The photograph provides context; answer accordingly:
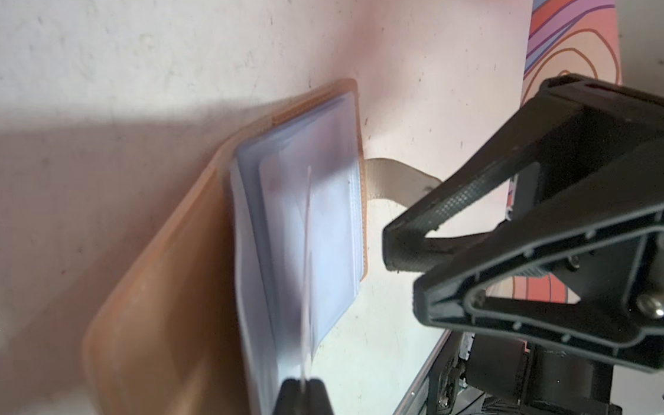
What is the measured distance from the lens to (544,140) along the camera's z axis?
0.481ft

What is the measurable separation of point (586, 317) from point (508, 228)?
0.042m

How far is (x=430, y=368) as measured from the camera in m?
0.392

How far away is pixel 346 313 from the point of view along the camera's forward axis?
0.721 ft

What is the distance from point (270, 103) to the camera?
0.128 m

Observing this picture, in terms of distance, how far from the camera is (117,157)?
0.284ft

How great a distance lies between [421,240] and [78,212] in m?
0.108

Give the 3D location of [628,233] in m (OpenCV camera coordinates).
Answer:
(0.080, 0.006, 0.116)

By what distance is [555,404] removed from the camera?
0.403 m

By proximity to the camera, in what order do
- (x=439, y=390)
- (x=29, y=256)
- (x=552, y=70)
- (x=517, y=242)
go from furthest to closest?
(x=552, y=70), (x=439, y=390), (x=517, y=242), (x=29, y=256)

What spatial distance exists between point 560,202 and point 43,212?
135mm

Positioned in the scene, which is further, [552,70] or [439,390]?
[552,70]

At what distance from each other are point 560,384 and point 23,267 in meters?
0.456

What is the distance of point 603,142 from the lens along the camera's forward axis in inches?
5.73

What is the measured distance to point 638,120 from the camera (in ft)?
0.439

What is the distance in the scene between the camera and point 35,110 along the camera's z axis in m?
0.070

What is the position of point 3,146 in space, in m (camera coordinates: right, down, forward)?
(-0.061, -0.011, 0.067)

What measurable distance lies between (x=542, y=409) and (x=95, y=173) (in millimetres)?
459

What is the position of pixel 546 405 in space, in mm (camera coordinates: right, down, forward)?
(202, 175, 410)

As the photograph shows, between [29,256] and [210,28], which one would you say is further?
[210,28]

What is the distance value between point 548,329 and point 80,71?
147 millimetres

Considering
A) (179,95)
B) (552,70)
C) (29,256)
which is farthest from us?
(552,70)

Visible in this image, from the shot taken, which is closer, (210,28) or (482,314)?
(210,28)
